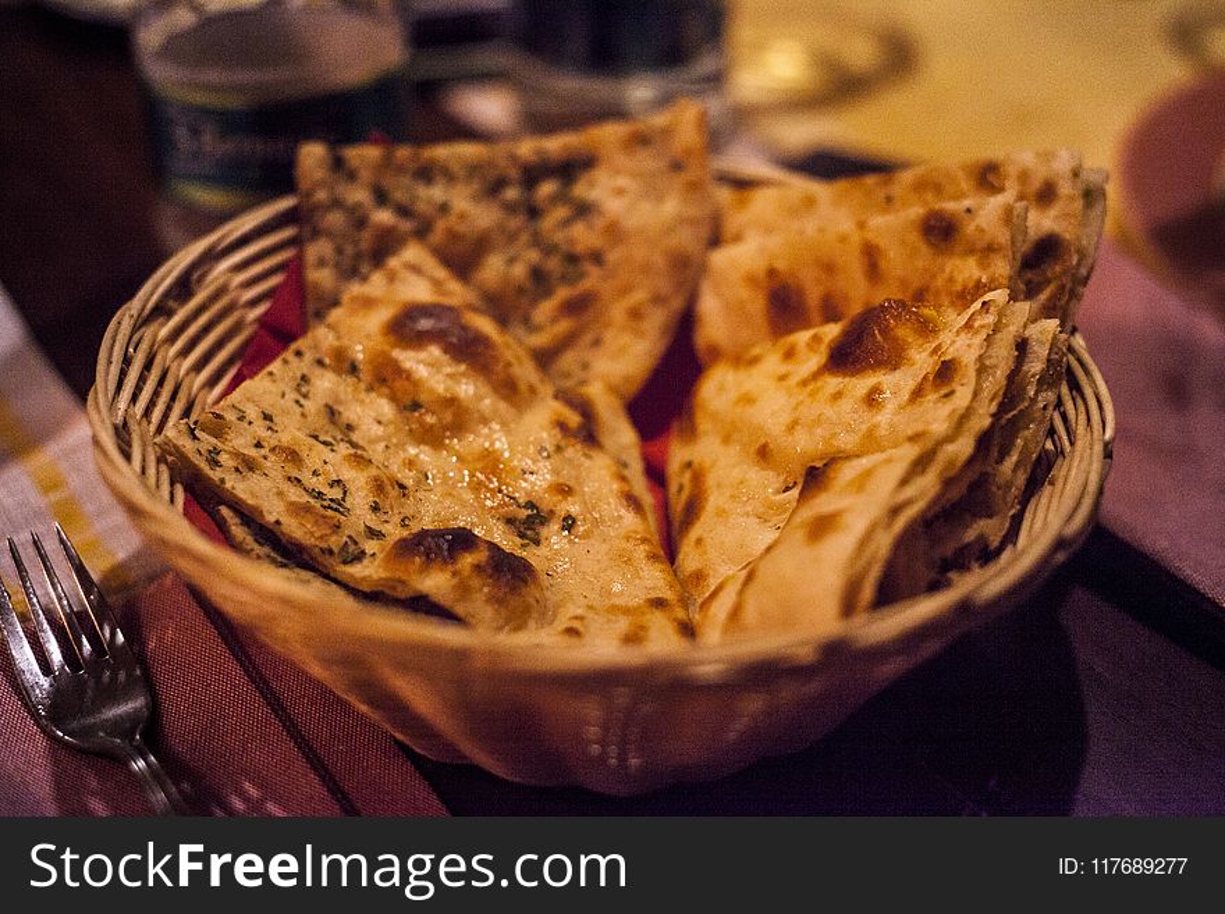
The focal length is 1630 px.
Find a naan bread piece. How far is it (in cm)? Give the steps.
Location: (439, 470)
Edges: (251, 379), (685, 604)
Span in pixels = √((685 - 251)² + (604 - 379)²) = 489 px
True span ≈ 12.8 cm
Distance from the camera = focal length · true span / span in pixels = 1630 · 12.8 / 489 = 42.7 cm
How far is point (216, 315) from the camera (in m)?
0.473
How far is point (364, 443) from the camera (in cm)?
43.5
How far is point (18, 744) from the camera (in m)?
0.396
